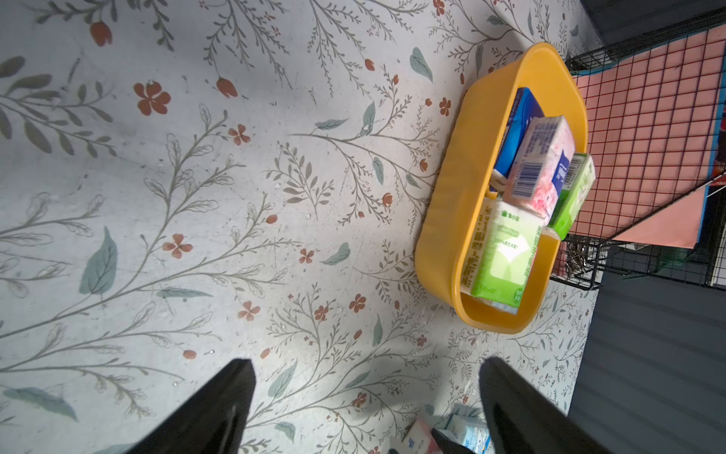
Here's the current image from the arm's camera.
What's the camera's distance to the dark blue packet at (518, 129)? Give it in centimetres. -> 21.9 centimetres
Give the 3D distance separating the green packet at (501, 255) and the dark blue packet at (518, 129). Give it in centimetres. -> 10.6 centimetres
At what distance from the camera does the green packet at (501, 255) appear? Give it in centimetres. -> 19.1 centimetres
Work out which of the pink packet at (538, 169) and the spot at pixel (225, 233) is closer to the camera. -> The spot at pixel (225, 233)
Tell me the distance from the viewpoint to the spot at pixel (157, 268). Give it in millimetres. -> 153 millimetres
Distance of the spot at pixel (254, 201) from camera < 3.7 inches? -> No
